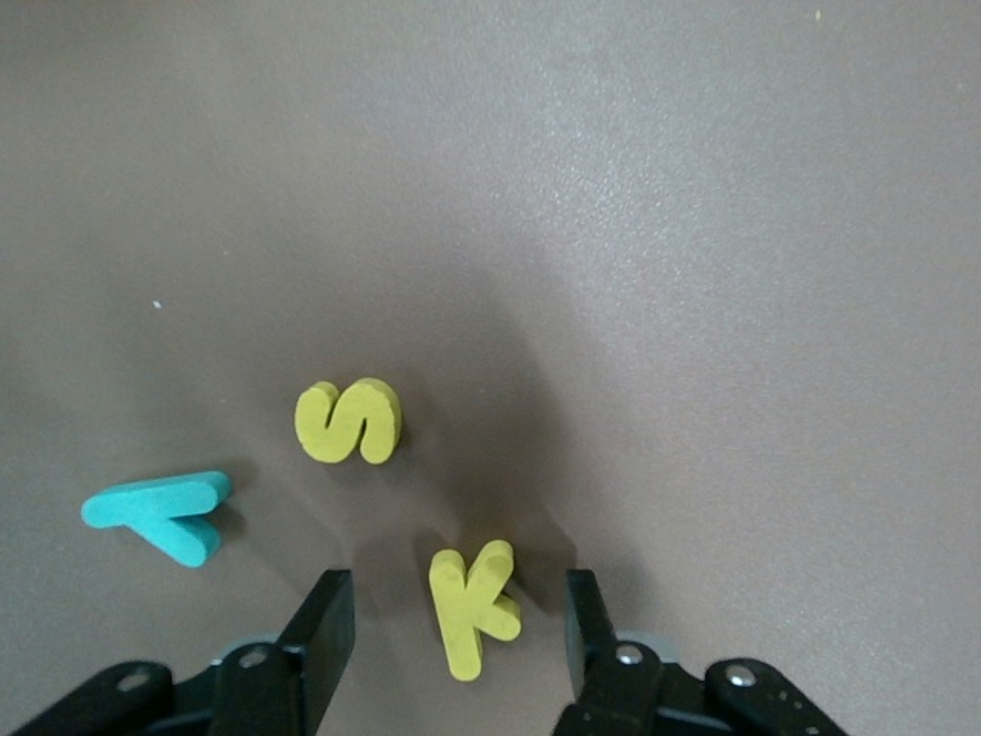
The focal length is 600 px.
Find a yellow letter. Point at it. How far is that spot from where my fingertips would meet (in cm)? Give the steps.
Where the fingertips would meet: pixel (458, 599), depth ≈ 16.4 cm
Yellow letter: pixel (471, 606), depth ≈ 15.2 cm
Ahead = object depth - fingertip depth = 15.2 - 16.4 = -1.2 cm
Right of the fingertips ≈ 0.4 cm
Down from the fingertips ≈ -0.3 cm
Straight-line distance = √(ahead² + right² + down²) = √((-1.2)² + 0.4² + (-0.3)²) = 1.3 cm
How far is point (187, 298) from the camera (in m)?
0.146
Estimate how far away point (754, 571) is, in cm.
15.6
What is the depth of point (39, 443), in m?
0.152
